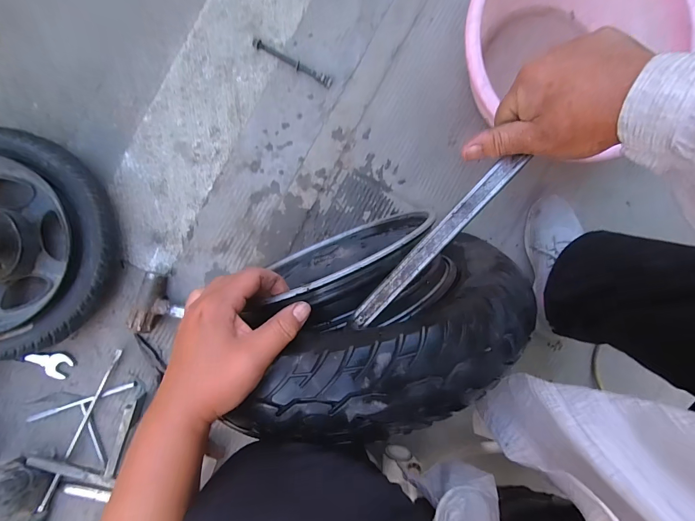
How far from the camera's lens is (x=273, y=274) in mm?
302

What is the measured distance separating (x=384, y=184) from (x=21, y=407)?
70.8cm

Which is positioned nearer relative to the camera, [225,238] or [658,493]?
[658,493]

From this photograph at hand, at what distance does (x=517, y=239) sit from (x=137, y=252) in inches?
26.22

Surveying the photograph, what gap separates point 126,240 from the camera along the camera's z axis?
59.5 cm

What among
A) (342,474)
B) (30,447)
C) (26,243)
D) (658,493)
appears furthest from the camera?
(30,447)

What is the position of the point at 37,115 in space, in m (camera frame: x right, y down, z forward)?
(-0.505, -0.237, 0.577)

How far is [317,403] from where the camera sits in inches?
10.06

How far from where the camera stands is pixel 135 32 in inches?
22.81

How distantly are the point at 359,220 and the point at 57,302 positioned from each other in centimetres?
48.2

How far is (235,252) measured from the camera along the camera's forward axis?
0.613 m

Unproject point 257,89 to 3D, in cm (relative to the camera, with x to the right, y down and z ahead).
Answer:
(-15.4, -29.2, 60.5)

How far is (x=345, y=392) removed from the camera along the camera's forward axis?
25.3cm

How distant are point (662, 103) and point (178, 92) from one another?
639 mm

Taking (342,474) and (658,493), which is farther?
(342,474)

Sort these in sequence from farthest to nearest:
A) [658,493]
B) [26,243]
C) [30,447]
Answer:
[30,447]
[26,243]
[658,493]

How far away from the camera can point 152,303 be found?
22.46 inches

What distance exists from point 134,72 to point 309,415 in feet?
2.047

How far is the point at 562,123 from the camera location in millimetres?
240

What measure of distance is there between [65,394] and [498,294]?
2.276 feet

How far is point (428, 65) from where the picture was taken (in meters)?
0.616

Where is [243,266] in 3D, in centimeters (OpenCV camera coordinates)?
(-18.1, 1.1, 61.3)

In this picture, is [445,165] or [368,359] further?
[445,165]
